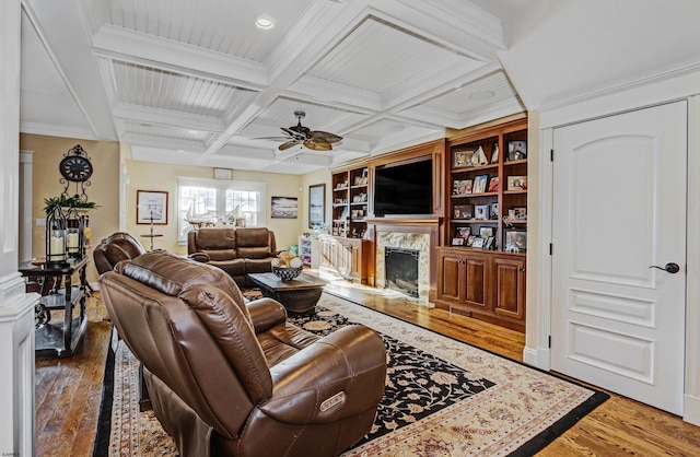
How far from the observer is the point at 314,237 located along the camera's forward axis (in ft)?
28.4

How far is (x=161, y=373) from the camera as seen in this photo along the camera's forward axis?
4.70 feet

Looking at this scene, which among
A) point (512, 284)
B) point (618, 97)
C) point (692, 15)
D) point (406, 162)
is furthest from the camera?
point (406, 162)

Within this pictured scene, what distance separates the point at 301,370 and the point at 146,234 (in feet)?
25.7

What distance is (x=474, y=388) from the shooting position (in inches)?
99.8

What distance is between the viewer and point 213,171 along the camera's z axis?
8.60 metres

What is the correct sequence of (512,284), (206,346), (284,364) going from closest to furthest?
1. (206,346)
2. (284,364)
3. (512,284)

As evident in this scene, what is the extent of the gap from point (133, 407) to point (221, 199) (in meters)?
6.98

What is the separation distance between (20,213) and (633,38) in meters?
7.33

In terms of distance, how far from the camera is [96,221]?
5645 mm

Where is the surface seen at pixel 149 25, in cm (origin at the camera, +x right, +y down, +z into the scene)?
(-154, -155, 272)

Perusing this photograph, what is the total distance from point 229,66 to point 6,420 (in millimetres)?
2926

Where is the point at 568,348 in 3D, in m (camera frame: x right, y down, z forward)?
(1.72, 0.94, 2.80)

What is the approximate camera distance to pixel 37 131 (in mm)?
5211

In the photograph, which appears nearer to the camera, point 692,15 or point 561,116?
point 692,15

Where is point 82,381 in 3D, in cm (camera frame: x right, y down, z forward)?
(-194, 111, 258)

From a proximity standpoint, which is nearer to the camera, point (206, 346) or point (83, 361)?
point (206, 346)

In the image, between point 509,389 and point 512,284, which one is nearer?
point 509,389

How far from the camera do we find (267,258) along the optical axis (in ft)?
21.5

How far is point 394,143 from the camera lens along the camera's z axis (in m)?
5.96

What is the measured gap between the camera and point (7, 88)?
1309 mm

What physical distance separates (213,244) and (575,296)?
5.52 m

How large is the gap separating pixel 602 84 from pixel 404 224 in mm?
3446
